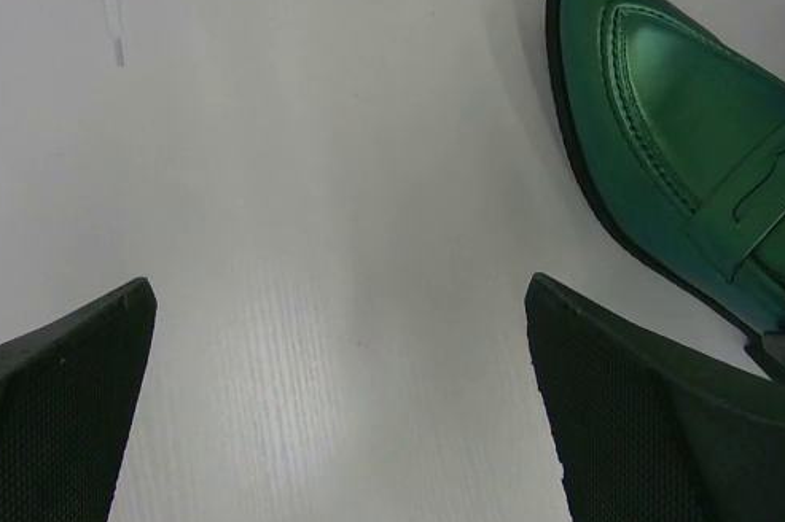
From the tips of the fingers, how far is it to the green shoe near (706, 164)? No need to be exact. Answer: About 23 centimetres straight-line.
